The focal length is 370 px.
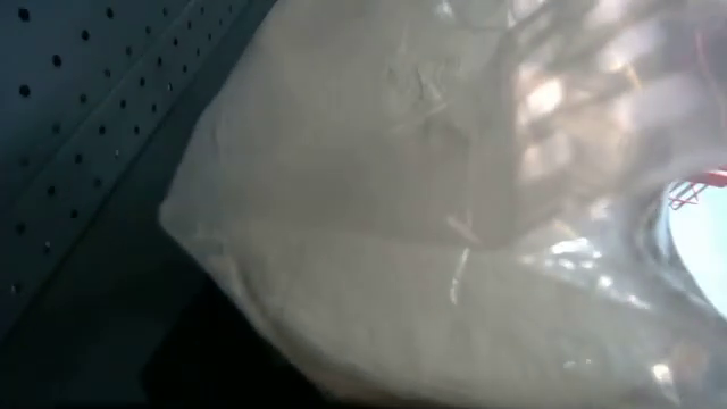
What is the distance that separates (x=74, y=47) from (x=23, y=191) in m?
0.097

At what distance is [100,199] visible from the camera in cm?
25.6

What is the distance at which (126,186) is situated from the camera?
272 millimetres

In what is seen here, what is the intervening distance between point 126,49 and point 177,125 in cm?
6.6

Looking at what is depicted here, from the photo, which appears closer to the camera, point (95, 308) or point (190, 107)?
point (95, 308)

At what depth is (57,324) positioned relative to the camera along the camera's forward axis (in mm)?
217

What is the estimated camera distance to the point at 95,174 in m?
0.253

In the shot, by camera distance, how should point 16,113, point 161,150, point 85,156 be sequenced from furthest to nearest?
point 161,150 → point 85,156 → point 16,113

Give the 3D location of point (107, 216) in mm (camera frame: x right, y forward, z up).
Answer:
(-178, 257, -3)

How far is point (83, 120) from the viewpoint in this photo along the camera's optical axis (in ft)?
0.796

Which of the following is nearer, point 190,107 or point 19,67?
point 19,67

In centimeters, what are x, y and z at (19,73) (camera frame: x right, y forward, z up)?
(-19.2, 20.6, 7.9)

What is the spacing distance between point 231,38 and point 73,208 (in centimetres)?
24.1

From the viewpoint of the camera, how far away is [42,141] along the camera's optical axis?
219 millimetres

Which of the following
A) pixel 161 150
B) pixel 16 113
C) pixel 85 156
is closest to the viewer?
pixel 16 113

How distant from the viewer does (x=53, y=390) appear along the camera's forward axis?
0.201m

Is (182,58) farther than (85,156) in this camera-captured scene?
Yes

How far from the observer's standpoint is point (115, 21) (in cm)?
26.0

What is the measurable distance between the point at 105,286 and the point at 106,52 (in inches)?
6.37

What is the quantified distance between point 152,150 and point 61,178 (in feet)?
0.235

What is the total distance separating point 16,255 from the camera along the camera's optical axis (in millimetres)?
208

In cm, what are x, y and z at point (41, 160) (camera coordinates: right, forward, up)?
(-19.1, 21.9, 3.1)
